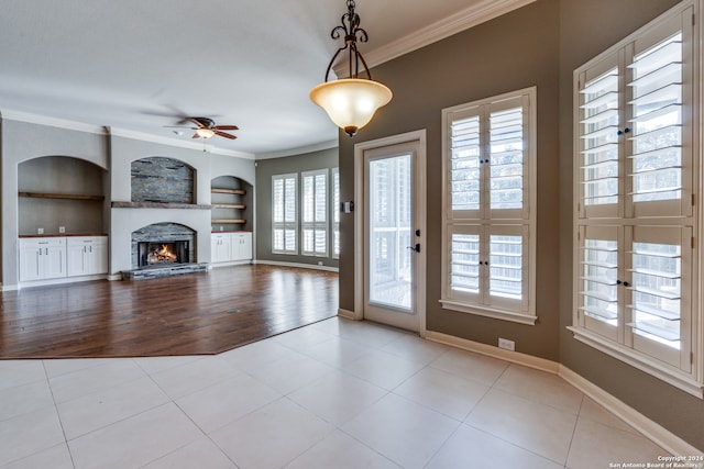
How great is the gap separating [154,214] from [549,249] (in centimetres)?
787

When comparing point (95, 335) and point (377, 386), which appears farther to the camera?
point (95, 335)

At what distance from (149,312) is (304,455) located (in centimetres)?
374

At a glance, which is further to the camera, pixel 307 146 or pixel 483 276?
pixel 307 146

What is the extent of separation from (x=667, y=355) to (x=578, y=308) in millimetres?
655

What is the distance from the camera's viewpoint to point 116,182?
267 inches

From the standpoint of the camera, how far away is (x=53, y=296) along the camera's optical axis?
5.33m

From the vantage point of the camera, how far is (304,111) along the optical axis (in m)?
5.74

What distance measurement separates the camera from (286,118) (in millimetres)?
6102

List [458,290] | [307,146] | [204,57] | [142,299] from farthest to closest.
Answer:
[307,146] > [142,299] > [204,57] > [458,290]

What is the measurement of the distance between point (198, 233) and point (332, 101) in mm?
7451

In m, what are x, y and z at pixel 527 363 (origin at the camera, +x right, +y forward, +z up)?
(1.52, 2.74, -1.11)

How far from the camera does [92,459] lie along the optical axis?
5.40ft

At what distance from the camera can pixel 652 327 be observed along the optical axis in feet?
6.01

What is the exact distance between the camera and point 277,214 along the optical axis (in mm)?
9094

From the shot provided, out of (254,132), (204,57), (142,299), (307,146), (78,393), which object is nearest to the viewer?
(78,393)

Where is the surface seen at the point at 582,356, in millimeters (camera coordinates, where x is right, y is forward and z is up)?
(1716, 2354, -909)

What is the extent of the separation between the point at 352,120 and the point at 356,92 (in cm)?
18

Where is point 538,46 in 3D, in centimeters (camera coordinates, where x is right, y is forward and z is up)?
(156, 264, 157)

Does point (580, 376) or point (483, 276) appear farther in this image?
point (483, 276)

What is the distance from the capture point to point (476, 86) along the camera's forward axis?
9.74 ft

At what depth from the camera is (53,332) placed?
3568 mm

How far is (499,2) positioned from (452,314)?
9.46ft
